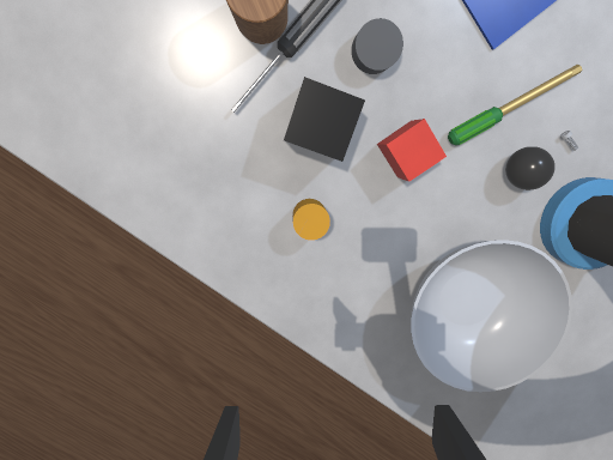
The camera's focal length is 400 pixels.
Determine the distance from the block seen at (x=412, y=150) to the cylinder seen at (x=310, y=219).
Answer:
~106 mm
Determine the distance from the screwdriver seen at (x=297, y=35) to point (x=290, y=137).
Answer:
~90 mm
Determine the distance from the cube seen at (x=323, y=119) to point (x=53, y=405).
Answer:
~1439 mm
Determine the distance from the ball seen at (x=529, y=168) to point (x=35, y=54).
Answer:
~441 mm
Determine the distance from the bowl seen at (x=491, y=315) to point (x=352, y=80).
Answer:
~276 mm
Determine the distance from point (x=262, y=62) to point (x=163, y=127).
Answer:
~107 mm
